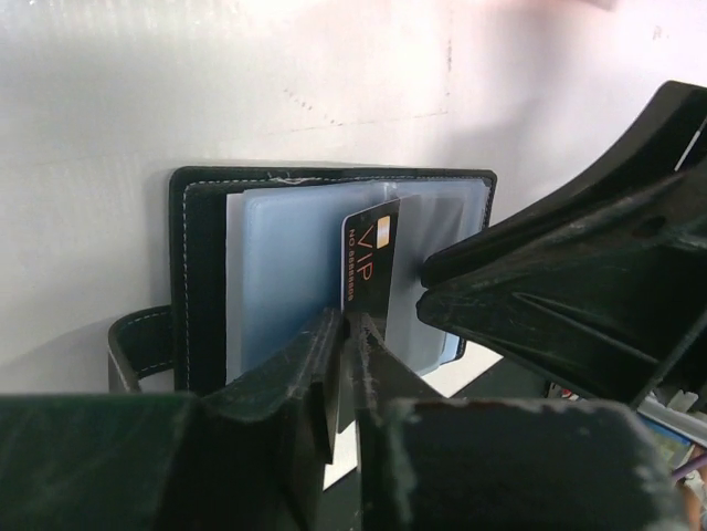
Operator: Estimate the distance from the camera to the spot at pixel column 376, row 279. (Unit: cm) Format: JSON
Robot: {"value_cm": 16.1}
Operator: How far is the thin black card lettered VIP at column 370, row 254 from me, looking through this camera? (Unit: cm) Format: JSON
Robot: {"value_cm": 15.5}
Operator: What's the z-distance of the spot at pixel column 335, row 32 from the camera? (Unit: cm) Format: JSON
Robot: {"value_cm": 13.6}
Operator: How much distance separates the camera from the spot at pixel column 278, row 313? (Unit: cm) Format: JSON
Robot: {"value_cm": 13.5}
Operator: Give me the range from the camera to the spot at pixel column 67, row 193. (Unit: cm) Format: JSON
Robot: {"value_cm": 10.2}
